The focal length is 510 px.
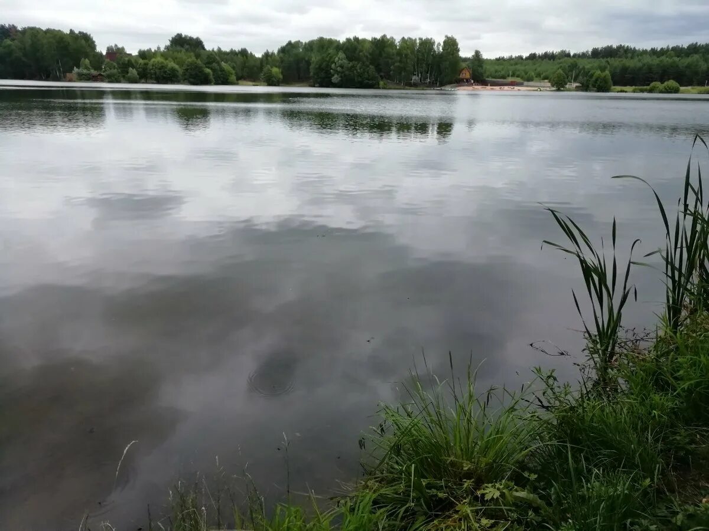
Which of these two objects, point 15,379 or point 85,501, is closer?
point 85,501

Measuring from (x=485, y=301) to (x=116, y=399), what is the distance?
4315mm

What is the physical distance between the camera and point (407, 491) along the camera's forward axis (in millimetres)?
3045

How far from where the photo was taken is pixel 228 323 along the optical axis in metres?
5.69

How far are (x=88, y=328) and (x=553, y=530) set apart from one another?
4930 mm

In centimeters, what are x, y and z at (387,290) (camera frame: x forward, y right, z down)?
(667, 43, 33)

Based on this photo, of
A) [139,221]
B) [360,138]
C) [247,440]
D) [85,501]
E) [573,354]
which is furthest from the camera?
[360,138]

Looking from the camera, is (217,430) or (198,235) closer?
(217,430)

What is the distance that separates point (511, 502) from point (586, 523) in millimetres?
477

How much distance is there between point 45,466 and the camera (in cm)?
350

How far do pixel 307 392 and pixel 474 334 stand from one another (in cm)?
207

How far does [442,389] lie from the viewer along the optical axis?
4.60 meters

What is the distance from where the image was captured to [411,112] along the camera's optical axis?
39500 millimetres

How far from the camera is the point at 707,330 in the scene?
162 inches

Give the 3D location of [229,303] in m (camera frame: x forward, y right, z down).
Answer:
(6.18, -1.53, 0.47)

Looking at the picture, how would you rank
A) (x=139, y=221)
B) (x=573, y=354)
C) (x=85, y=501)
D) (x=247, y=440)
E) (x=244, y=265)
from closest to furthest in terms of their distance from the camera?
1. (x=85, y=501)
2. (x=247, y=440)
3. (x=573, y=354)
4. (x=244, y=265)
5. (x=139, y=221)

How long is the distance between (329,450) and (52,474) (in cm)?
190

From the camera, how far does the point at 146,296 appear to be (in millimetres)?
6312

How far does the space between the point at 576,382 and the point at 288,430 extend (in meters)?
2.61

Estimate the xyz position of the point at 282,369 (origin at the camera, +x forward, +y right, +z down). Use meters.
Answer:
(4.85, -0.69, 0.99)

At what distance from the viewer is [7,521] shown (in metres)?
3.05

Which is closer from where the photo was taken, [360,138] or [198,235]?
[198,235]

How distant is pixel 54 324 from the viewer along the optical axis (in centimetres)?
553
